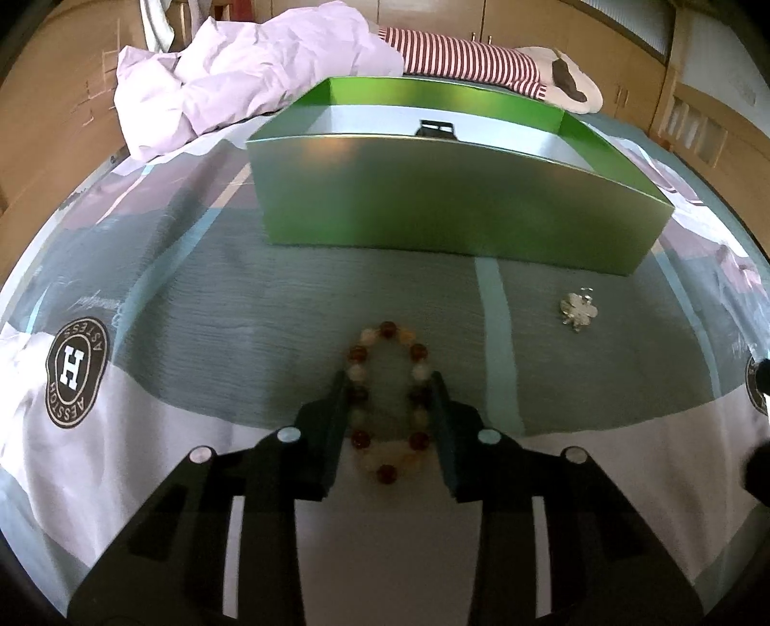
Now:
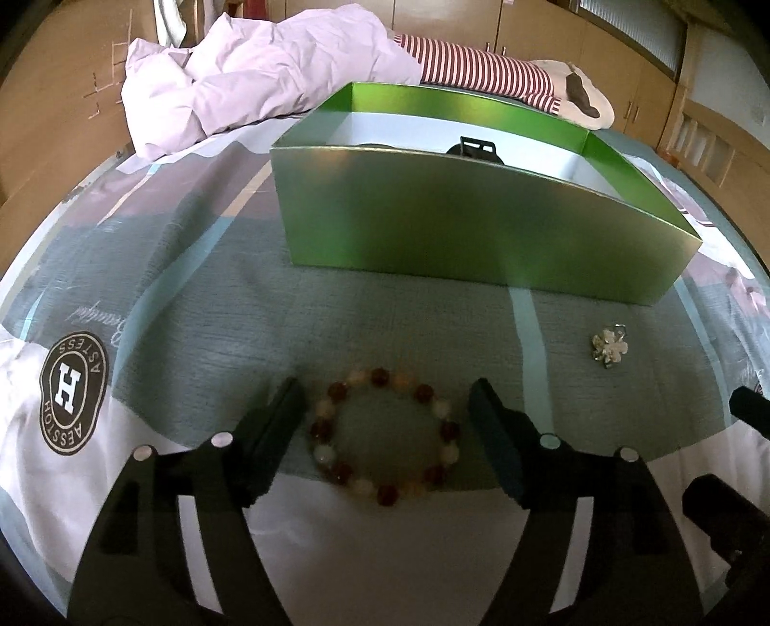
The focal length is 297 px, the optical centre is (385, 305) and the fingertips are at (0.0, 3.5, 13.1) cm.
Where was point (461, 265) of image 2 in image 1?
[430, 237]
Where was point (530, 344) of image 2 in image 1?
[494, 309]
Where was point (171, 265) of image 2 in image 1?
[165, 251]
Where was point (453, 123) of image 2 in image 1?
[431, 111]
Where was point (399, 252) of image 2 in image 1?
[369, 228]
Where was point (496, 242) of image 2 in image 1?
[466, 216]
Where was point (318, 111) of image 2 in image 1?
[295, 105]
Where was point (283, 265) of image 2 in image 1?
[262, 245]
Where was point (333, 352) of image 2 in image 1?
[305, 321]
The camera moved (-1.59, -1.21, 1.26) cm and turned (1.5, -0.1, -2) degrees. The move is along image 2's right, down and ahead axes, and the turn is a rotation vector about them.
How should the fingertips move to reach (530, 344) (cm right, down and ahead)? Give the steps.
Same point in image 1: (494, 309)
Lens distortion: too large to triangulate
Depth ≈ 13.9 cm
Right of the camera ≈ 7.5 cm
Down from the camera ≈ 2.0 cm
From the fingertips = (right, down, depth) - fingertips = (7.5, 2.0, 13.9) - (0.0, 3.5, 13.1) = (7.5, -1.5, 0.8) cm
Between the fingers? no
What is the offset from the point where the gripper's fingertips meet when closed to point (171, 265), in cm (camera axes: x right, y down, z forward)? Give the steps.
Same point in image 1: (165, 251)
Lens distortion: too large to triangulate
Depth ≈ 14.4 cm
Right of the camera ≈ -13.0 cm
Down from the camera ≈ -2.5 cm
From the fingertips = (right, down, depth) - fingertips = (-13.0, -2.5, 14.4) - (0.0, 3.5, 13.1) = (-13.0, -6.0, 1.3) cm
Between the fingers? no
